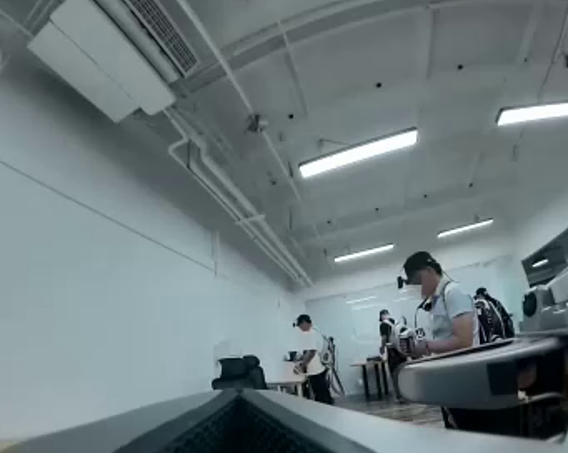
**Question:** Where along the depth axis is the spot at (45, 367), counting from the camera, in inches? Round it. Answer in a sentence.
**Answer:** The range from the camera to the spot at (45, 367) is 30 in.

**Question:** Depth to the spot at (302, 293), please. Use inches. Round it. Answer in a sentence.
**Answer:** The estimated depth of the spot at (302, 293) from the camera is 234 in.

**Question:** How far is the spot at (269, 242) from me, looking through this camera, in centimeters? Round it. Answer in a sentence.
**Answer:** The camera is separated from the spot at (269, 242) by 367 cm.

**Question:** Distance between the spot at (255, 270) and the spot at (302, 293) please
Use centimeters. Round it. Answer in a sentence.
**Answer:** The real-world distance between the spot at (255, 270) and the spot at (302, 293) is approximately 224 cm.

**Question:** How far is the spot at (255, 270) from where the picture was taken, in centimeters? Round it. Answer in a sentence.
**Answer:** Along the camera's viewing axis, the spot at (255, 270) is 410 cm out.

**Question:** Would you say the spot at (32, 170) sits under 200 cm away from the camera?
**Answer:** Yes.

